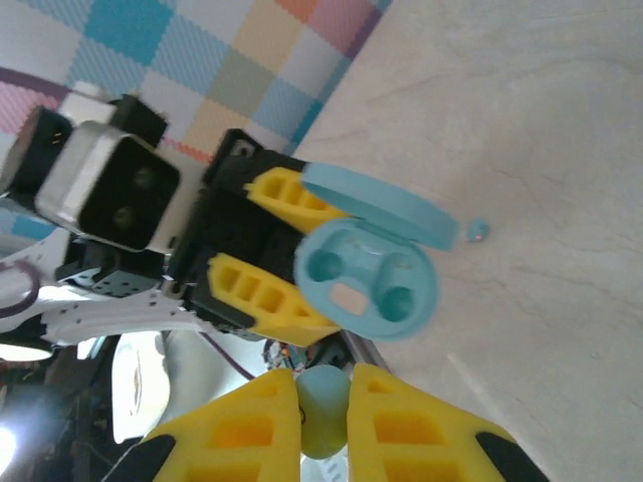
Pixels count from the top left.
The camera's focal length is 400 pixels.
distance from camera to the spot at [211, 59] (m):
0.593
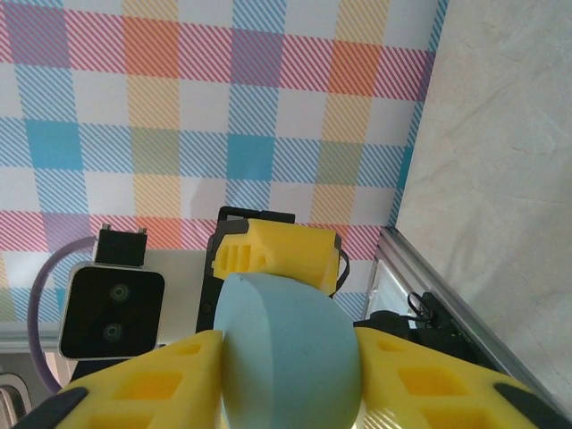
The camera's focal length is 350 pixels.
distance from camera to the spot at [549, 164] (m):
0.359
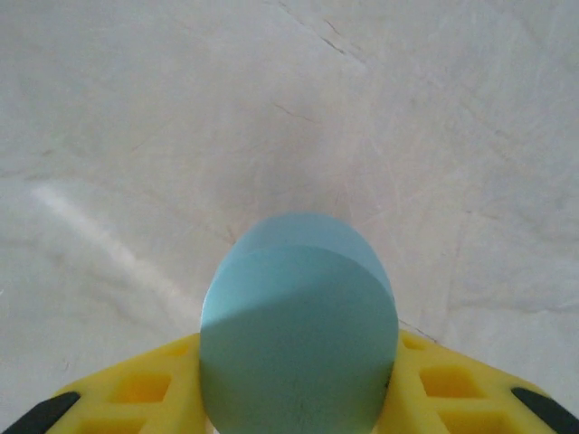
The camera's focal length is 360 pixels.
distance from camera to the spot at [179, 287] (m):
0.143
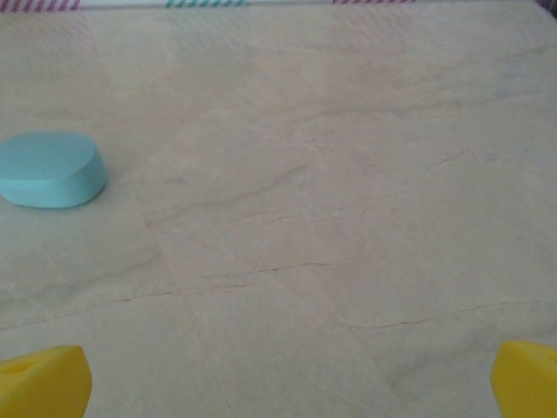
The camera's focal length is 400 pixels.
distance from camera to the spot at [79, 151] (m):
0.215
